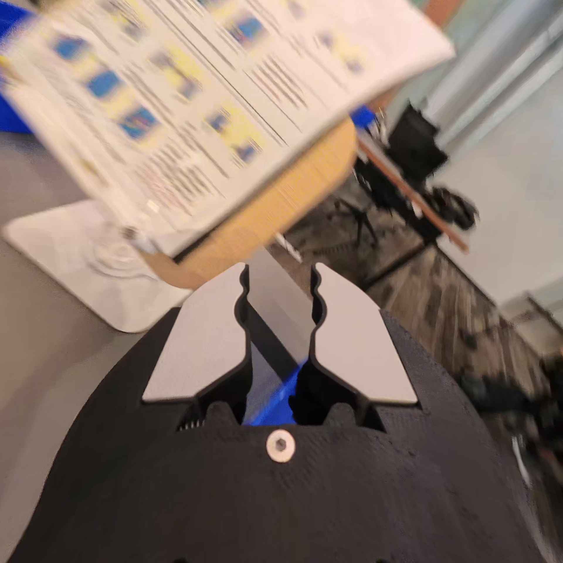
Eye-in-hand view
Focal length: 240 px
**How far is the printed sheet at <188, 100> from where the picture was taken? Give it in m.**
0.23 meters

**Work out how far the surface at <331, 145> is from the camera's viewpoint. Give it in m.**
0.22 meters

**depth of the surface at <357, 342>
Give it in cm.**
8 centimeters

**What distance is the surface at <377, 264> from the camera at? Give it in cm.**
251 centimeters

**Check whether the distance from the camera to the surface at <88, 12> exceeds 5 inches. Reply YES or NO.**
YES

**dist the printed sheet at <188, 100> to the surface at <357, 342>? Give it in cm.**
27 centimeters

